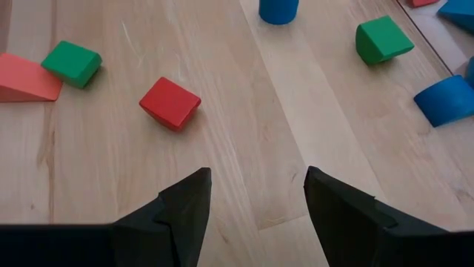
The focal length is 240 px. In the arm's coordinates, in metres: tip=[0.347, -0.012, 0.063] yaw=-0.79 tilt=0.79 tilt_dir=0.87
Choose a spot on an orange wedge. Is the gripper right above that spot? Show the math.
Orange wedge: pixel (25, 78)
Where the gripper would land: (262, 201)
Gap right in the image ≈ -0.191 m
Gap up in the image ≈ 0.094 m
Image right, in the arm's axes = (cos(yaw), sin(yaw)) = (cos(-0.79), sin(-0.79)) = (0.704, -0.710)
Image up, in the arm's axes = (-sin(yaw), cos(yaw)) = (0.710, 0.704)
Move = gap right · image right + gap up · image up = -0.191 · (0.704, -0.710) + 0.094 · (0.710, 0.704) = (-0.068, 0.202) m
New position = tip + move = (0.347, -0.012) + (-0.068, 0.202) = (0.279, 0.190) m
Length of the move = √((-0.068)² + 0.202²) = 0.213 m
Lined up (within 0.02 m)? 0.213 ≥ 0.02, so no
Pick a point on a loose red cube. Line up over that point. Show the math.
Loose red cube: pixel (169, 103)
Where the gripper would land: (262, 201)
Gap right in the image ≈ -0.067 m
Gap up in the image ≈ 0.068 m
Image right, in the arm's axes = (cos(yaw), sin(yaw)) = (cos(-0.79), sin(-0.79)) = (0.704, -0.710)
Image up, in the arm's axes = (-sin(yaw), cos(yaw)) = (0.710, 0.704)
Move = gap right · image right + gap up · image up = -0.067 · (0.704, -0.710) + 0.068 · (0.710, 0.704) = (0.001, 0.095) m
New position = tip + move = (0.347, -0.012) + (0.001, 0.095) = (0.348, 0.083) m
Length of the move = √(0.001² + 0.095²) = 0.095 m
Already lined up (within 0.02 m)? 0.095 ≥ 0.02, so no
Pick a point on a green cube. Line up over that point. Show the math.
Green cube: pixel (70, 63)
Where the gripper would land: (262, 201)
Gap right in the image ≈ -0.155 m
Gap up in the image ≈ 0.107 m
Image right, in the arm's axes = (cos(yaw), sin(yaw)) = (cos(-0.79), sin(-0.79)) = (0.704, -0.710)
Image up, in the arm's axes = (-sin(yaw), cos(yaw)) = (0.710, 0.704)
Move = gap right · image right + gap up · image up = -0.155 · (0.704, -0.710) + 0.107 · (0.710, 0.704) = (-0.033, 0.185) m
New position = tip + move = (0.347, -0.012) + (-0.033, 0.185) = (0.314, 0.173) m
Length of the move = √((-0.033)² + 0.185²) = 0.188 m
Already lined up (within 0.02 m)? 0.188 ≥ 0.02, so no
